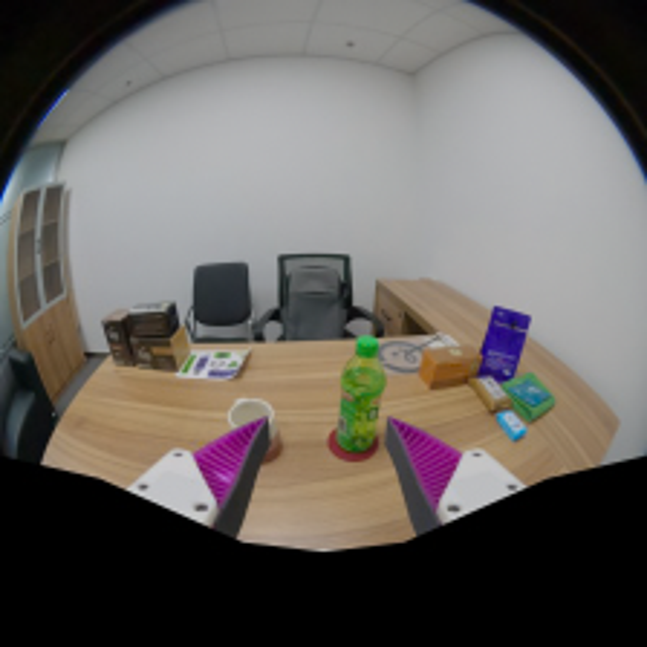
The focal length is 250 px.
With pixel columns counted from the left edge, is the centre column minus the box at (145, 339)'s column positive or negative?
positive
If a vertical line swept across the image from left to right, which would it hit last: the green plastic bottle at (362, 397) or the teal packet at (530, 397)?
the teal packet
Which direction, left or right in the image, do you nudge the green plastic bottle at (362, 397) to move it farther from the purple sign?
left
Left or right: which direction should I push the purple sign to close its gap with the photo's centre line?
left
